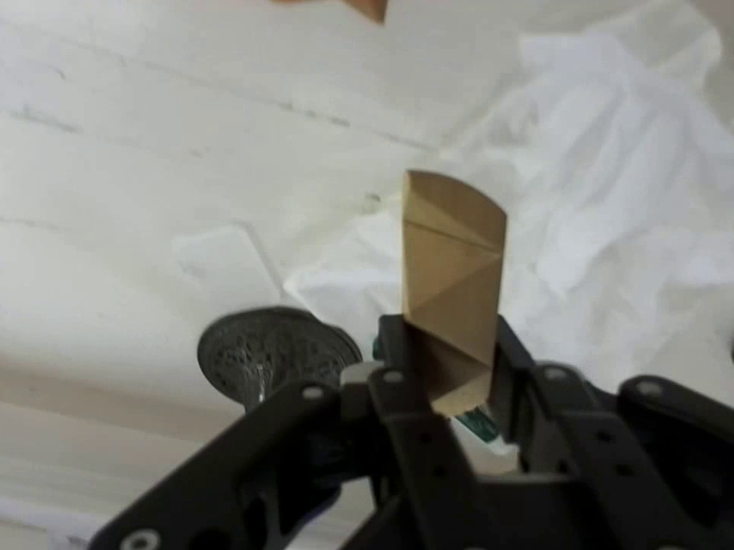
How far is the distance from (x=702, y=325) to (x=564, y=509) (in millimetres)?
232

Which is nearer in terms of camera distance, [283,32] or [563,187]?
[283,32]

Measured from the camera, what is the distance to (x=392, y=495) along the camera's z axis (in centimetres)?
9.3

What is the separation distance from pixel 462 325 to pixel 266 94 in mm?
117

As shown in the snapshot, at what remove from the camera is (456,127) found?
215 mm

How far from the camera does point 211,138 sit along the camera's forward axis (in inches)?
8.72

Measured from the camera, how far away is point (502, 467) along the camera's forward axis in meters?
0.378

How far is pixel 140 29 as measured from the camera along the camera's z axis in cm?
19.3

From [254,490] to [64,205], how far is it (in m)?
0.203

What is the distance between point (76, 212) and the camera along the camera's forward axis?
0.249m

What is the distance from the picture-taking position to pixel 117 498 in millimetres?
334

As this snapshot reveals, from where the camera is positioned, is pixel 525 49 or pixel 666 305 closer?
pixel 525 49

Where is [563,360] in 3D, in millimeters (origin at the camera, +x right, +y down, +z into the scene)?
(103, 45, 299)

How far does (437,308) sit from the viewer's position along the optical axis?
15.3 centimetres

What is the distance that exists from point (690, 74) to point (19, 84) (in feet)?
0.756

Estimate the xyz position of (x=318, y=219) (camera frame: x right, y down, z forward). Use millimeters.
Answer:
(-22, -25, 248)

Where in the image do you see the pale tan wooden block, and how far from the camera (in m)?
(455, 260), 0.148 m

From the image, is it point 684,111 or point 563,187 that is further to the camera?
point 563,187
